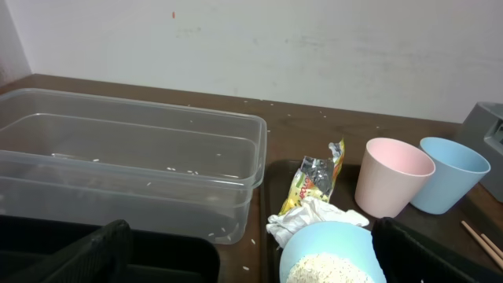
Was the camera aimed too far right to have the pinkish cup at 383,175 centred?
no
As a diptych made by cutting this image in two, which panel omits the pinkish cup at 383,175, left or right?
left
